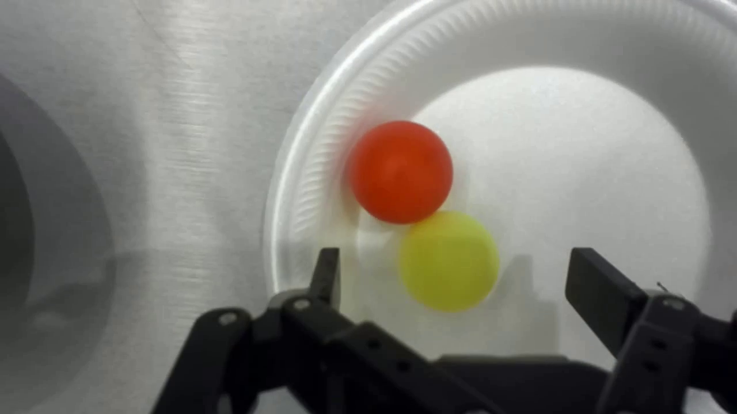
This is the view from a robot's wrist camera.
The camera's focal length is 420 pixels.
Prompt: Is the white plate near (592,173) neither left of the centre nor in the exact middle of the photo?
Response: Yes.

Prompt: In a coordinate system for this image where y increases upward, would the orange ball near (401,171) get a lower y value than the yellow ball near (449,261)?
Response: No.

